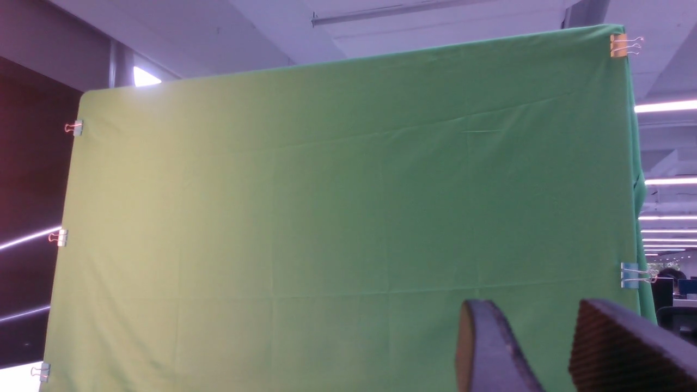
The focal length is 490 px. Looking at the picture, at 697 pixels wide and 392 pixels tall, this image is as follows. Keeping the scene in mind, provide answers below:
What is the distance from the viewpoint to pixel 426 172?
72.9 cm

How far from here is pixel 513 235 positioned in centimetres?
68.3

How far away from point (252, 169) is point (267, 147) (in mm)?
43

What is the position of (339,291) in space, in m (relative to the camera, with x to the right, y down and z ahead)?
(-0.029, 0.129, 0.740)

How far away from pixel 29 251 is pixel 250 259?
1.86 meters

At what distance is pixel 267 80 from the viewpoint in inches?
32.38

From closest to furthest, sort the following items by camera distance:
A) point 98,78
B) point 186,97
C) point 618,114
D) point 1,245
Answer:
point 618,114, point 186,97, point 1,245, point 98,78

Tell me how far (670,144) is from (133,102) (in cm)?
509.8

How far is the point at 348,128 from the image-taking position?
772mm

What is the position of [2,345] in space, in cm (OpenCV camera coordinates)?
(-138.9, 55.0, 192.1)

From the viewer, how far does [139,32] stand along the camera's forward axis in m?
2.81

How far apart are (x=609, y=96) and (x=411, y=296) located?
1.259ft

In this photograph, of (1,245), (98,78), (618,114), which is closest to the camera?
(618,114)

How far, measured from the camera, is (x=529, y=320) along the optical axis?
0.66 m

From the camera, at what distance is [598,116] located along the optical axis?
0.67m

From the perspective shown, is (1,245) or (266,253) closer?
(266,253)

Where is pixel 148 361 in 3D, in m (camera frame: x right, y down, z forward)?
(-0.341, 0.255, 0.807)

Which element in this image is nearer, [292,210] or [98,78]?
[292,210]

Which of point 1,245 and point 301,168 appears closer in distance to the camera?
point 301,168

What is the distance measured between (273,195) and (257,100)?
6.50 inches

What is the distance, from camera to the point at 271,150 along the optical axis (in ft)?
2.64

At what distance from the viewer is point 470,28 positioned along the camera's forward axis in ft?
10.71

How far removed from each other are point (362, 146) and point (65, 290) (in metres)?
0.58
